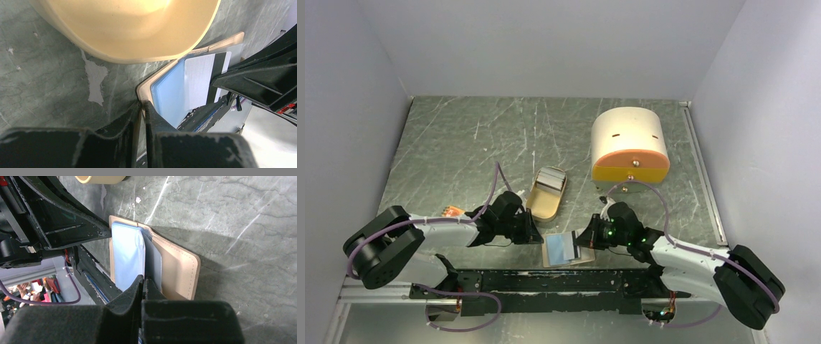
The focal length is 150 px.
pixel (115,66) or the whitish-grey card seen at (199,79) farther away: whitish-grey card seen at (199,79)
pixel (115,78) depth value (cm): 12.1
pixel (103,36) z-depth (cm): 9.4
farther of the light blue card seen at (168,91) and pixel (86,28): light blue card seen at (168,91)
